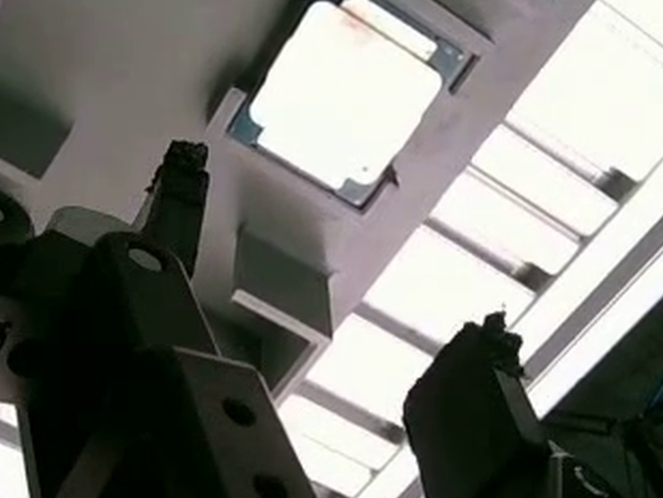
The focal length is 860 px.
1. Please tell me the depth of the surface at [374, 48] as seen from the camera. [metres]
About 0.238 metres from the camera.
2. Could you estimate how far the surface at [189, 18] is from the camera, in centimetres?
That's 24.6 centimetres.
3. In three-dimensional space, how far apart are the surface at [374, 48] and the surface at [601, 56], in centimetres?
roughly 7.3 centimetres
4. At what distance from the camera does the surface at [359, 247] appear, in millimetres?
The depth is 281 millimetres.
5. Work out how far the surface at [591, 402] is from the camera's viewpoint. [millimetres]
The surface at [591, 402] sits about 1366 millimetres away.
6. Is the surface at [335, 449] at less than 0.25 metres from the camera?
no
